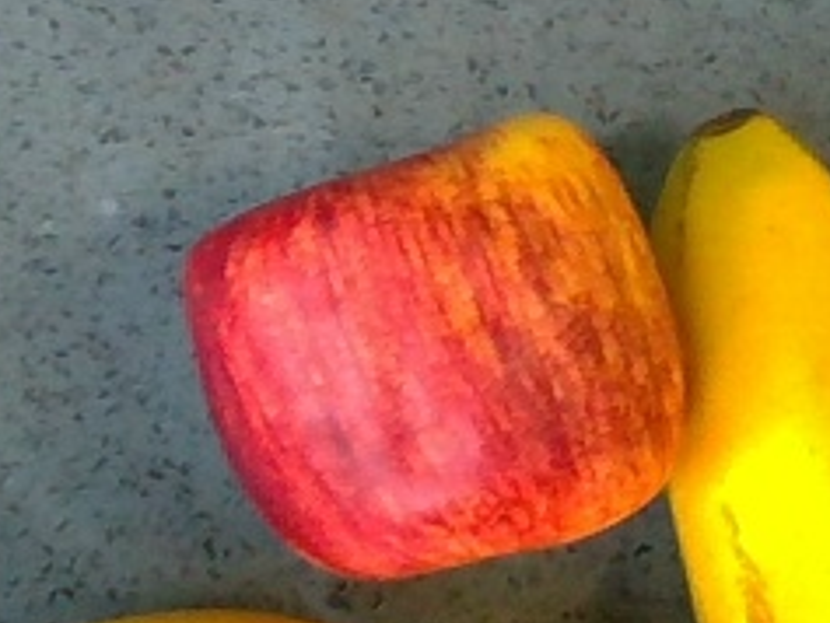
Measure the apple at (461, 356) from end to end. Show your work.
Real size ≈ 6.6 cm
Opposite edges: (222, 436), (664, 289)
Size in pixels = √((664 - 222)² + (436 - 289)²) = 466 px
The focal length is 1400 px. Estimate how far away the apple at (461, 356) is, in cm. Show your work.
Depth = focal length · real size / size in pixels = 1400 · 6.6 / 466 = 19.8 cm
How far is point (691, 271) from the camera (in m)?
0.220
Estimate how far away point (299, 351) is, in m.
0.188
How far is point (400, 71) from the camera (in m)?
0.281
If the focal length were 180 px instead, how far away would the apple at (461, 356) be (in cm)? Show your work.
Depth = focal length · real size / size in pixels = 180 · 6.6 / 466 = 2.5 cm
